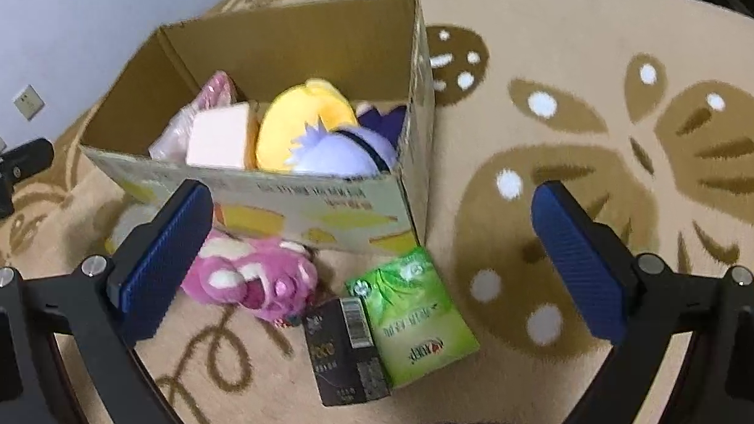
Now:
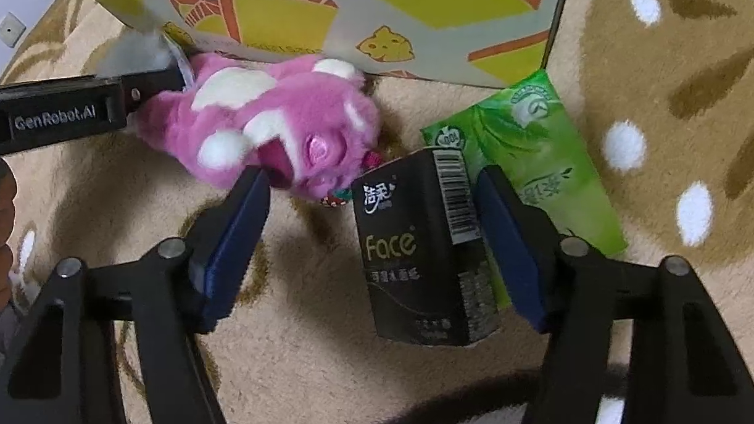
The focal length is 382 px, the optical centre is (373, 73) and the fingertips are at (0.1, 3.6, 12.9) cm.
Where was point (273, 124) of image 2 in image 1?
[255, 271]
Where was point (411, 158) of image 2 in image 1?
[332, 303]
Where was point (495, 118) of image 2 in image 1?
[389, 276]
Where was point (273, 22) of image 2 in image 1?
[248, 220]
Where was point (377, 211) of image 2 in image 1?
[314, 331]
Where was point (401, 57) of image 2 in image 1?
[329, 240]
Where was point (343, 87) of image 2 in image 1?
[297, 256]
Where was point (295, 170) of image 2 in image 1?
[267, 297]
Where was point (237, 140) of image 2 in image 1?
[234, 275]
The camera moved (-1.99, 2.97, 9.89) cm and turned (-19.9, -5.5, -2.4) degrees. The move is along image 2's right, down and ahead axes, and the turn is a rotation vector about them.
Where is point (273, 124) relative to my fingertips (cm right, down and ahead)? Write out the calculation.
In image 1: (255, 271)
Lens distortion: too large to triangulate
Depth by eye ~ 12.9 cm
Right of the camera = (x - centre x) * depth / focal length = (273 - 373) * 12.9 / 382 = -3.4 cm
Down from the camera = (y - centre y) * depth / focal length = (124 - 73) * 12.9 / 382 = 1.7 cm
From the fingertips = (right, down, depth) - fingertips = (-3.4, 1.7, 12.9) - (0.1, 3.6, 12.9) = (-3.5, -1.9, 0.0) cm
Between the fingers? maybe
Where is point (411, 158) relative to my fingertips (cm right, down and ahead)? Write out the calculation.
In image 1: (332, 303)
Lens distortion: too large to triangulate
Depth by eye ~ 11.6 cm
Right of the camera = (x - centre x) * depth / focal length = (411 - 373) * 11.6 / 382 = 1.2 cm
Down from the camera = (y - centre y) * depth / focal length = (158 - 73) * 11.6 / 382 = 2.6 cm
From the fingertips = (right, down, depth) - fingertips = (1.2, 2.6, 11.6) - (0.1, 3.6, 12.9) = (1.1, -1.0, -1.3) cm
Between the fingers? maybe
